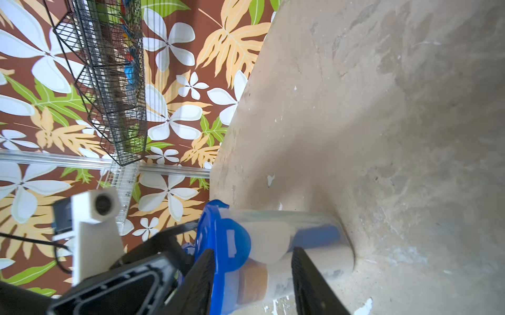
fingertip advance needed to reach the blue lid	3.3 cm.
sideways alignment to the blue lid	2.4 cm to the left.
